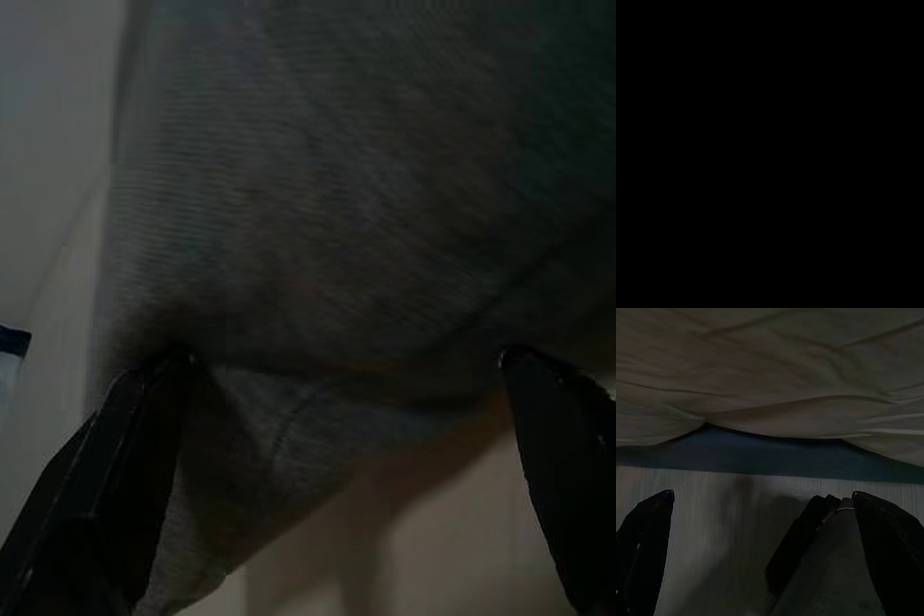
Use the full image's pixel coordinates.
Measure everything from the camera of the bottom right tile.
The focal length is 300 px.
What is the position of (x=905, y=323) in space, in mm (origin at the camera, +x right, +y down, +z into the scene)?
(53, -55, 124)

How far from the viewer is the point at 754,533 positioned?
0.506m

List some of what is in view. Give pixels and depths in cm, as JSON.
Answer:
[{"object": "pale floor", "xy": [724, 509], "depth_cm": 51.4}]

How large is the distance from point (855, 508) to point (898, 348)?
7.6 centimetres

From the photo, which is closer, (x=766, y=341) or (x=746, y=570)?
(x=766, y=341)

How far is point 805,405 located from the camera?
0.198 meters

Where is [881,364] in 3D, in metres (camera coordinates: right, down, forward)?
(0.053, -0.047, 0.150)

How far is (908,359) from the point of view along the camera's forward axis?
146 mm

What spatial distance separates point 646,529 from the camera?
0.079 metres

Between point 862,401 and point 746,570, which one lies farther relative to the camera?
point 746,570

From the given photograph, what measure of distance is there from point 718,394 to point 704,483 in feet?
1.161

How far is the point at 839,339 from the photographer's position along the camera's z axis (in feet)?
0.439

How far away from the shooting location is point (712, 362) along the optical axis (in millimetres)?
152

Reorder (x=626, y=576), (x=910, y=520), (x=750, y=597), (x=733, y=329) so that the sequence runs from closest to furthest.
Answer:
1. (x=626, y=576)
2. (x=910, y=520)
3. (x=733, y=329)
4. (x=750, y=597)

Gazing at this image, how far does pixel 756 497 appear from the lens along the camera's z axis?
20.43 inches

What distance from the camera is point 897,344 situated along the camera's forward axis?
0.447 feet

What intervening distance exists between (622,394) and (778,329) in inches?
4.49

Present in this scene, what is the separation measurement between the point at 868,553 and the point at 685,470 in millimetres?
455
